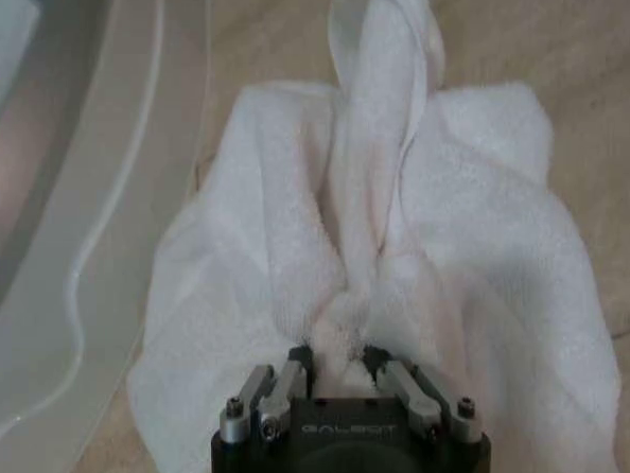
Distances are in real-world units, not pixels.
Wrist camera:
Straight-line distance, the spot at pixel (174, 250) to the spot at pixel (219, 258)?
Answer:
around 0.051 meters
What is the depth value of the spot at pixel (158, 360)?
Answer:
around 0.248 meters
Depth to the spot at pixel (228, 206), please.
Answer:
around 0.254 meters
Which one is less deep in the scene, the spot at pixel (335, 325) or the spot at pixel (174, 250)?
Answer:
the spot at pixel (335, 325)
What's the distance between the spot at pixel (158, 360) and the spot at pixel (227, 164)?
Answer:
around 0.118 meters
